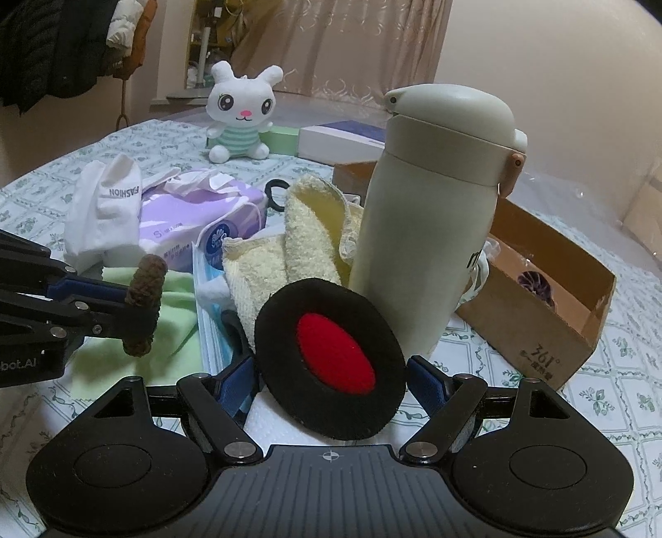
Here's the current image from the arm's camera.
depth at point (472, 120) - 3.9 in
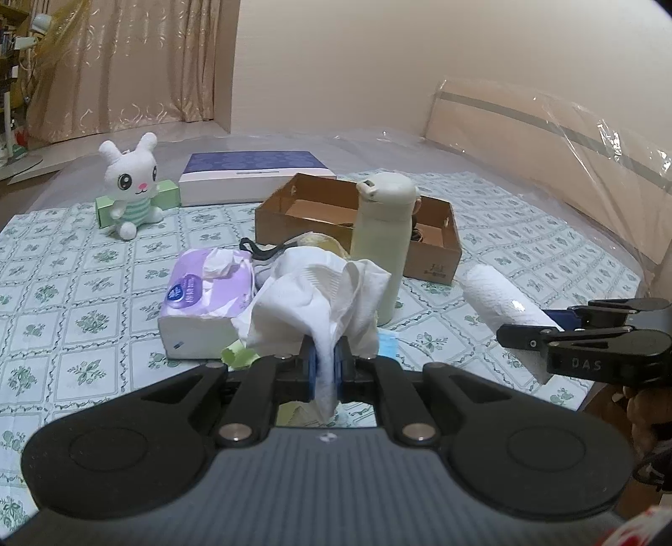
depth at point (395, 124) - 66.6 in
